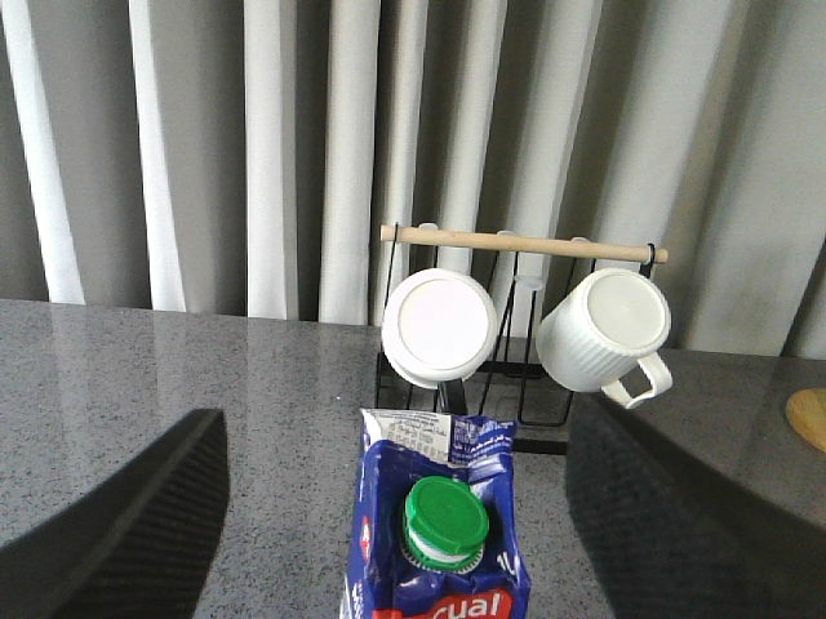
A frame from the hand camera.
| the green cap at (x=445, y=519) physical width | 2.9 centimeters |
